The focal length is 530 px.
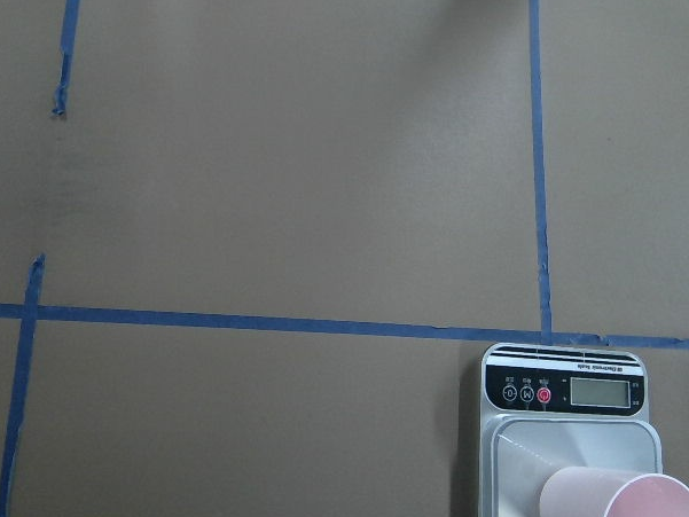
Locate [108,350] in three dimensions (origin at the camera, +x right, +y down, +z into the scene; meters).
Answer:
(-0.168, 0.065, 0.377)

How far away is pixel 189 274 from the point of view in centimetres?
39.8

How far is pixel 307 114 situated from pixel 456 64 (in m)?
0.145

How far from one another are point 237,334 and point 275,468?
0.101 m

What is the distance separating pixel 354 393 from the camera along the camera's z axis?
40.7cm

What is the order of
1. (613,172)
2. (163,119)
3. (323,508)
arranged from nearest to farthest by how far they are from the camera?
1. (323,508)
2. (163,119)
3. (613,172)

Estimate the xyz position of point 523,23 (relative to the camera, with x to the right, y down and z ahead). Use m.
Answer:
(0.166, -0.218, 0.499)

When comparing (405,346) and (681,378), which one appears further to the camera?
(681,378)

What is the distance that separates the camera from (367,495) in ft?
1.296

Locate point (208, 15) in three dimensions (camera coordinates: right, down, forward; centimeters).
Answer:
(-11.1, -19.8, 43.7)

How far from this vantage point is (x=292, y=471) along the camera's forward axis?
387 millimetres

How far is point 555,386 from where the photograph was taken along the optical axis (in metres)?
0.419

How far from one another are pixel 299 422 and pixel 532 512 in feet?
0.595

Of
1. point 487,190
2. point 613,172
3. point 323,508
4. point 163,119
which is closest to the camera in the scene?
point 323,508

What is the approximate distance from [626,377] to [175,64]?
44.2 centimetres

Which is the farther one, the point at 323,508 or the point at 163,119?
the point at 163,119

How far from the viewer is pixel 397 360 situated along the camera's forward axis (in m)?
0.418

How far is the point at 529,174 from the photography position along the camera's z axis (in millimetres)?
472

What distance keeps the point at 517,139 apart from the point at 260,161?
22.7 cm

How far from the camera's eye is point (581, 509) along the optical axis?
0.333 m

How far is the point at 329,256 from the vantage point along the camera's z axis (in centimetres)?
42.2

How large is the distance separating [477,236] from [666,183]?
0.202 meters

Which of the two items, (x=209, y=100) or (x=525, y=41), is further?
(x=525, y=41)
